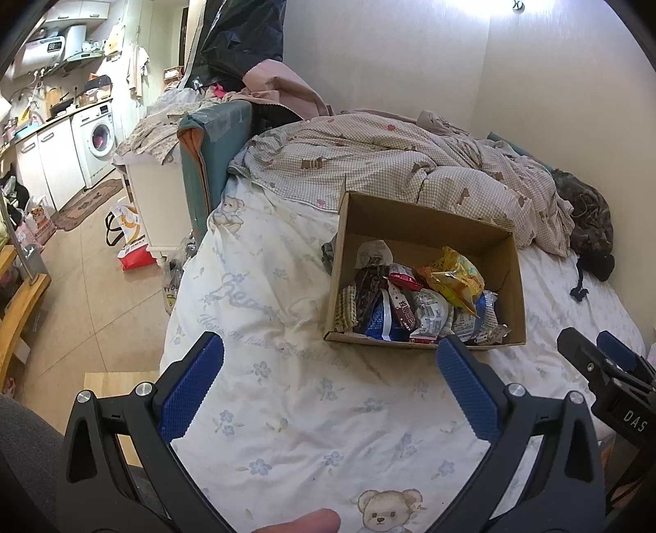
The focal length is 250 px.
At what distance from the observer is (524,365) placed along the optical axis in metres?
0.30

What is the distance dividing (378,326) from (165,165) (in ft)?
2.52

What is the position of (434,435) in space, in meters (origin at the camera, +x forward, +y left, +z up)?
(0.235, -0.128, -0.210)

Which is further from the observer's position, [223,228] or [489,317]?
[223,228]

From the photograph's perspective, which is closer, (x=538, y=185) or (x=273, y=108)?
(x=538, y=185)

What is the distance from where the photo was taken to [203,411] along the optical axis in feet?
0.74

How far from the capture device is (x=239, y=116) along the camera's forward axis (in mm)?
618

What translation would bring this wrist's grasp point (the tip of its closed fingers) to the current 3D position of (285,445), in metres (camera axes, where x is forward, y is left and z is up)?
(0.085, 0.046, -0.160)

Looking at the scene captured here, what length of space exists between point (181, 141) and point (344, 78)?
4.360 feet

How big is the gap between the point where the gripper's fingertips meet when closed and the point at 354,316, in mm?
177

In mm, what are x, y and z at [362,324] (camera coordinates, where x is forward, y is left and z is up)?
(302, -40, -76)

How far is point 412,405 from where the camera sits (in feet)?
0.88

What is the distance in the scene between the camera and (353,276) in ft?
1.24

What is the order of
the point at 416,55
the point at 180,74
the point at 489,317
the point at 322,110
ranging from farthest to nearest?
the point at 180,74
the point at 416,55
the point at 322,110
the point at 489,317

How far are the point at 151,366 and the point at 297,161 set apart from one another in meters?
0.82

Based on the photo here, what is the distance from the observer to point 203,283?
1.234 feet

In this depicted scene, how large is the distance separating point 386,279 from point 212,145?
1.446ft

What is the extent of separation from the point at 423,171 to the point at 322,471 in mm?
659

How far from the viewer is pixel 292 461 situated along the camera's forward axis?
202 millimetres

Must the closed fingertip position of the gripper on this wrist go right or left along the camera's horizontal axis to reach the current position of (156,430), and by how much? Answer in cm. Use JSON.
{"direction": "left", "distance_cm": 4.8}

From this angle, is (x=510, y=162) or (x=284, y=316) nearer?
(x=284, y=316)

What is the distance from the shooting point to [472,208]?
1.683ft

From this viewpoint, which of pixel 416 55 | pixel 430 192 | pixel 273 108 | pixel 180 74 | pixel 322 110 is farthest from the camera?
pixel 180 74

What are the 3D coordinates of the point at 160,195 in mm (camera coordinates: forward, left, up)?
(707, 582, 232)

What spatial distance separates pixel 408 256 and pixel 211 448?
0.39 meters

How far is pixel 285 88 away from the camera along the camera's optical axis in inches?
33.31

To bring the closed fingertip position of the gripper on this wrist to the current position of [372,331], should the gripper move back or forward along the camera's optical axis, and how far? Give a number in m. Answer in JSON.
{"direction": "forward", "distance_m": 0.162}
